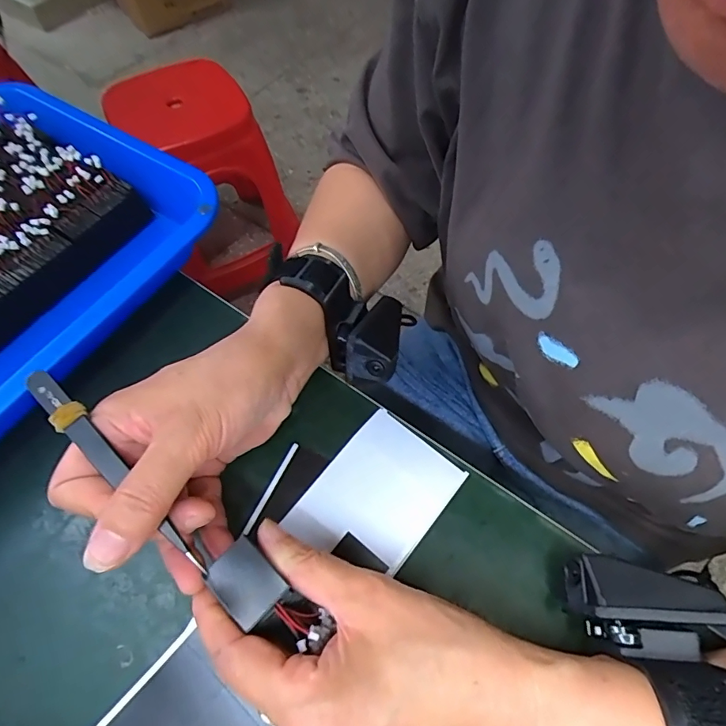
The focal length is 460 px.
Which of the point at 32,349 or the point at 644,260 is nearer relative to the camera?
the point at 644,260

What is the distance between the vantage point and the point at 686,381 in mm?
212

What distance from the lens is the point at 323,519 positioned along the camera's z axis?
26.8 centimetres

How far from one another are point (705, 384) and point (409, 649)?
17.0 centimetres

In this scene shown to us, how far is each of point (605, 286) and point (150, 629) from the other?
0.29 meters

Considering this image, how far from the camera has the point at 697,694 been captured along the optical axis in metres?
0.17

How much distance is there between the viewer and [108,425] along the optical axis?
21.3 centimetres

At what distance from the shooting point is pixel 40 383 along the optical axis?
0.696 ft

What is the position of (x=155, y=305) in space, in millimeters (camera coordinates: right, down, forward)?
(-151, -42, 337)

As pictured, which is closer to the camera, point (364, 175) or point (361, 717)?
point (361, 717)

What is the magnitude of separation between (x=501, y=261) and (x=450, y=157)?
7.8 centimetres

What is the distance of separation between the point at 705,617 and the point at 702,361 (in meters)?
0.12

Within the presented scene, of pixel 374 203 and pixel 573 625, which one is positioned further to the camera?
pixel 374 203

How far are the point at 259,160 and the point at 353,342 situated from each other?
37.04 inches

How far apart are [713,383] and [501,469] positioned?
28.1cm

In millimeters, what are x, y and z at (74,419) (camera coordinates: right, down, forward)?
(-130, 26, 210)

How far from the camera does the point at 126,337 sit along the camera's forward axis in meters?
0.33

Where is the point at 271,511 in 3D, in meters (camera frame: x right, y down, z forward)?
(-0.053, 0.086, 0.269)

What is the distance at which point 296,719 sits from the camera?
16.3 cm

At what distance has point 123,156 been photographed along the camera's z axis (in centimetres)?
36.9

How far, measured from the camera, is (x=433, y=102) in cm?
25.8

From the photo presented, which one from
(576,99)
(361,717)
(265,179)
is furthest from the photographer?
(265,179)

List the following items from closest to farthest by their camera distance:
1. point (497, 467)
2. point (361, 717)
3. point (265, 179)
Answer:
point (361, 717)
point (497, 467)
point (265, 179)
